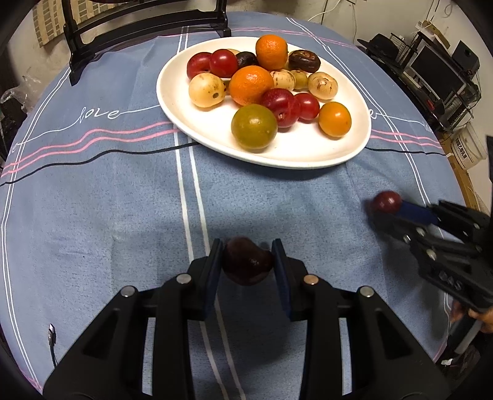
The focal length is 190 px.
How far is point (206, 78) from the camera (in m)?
0.152
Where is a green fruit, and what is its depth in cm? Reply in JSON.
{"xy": [254, 124], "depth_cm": 13.7}
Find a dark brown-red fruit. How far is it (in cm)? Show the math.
Pixel: (247, 263)
Opposite edges: (223, 249), (267, 275)
Size in pixels = sqrt((267 - 223)**2 + (275 - 249)**2) = 51 px
Real size ~ 3.0 cm
Depth = focal length * real size / size in pixels = 190 * 3.0 / 51 = 11.2 cm
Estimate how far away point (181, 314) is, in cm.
5.7
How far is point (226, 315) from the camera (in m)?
0.114
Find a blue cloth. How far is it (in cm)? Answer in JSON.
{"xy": [110, 199], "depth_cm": 13.5}
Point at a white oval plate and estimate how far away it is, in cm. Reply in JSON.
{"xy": [300, 146], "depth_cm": 17.6}
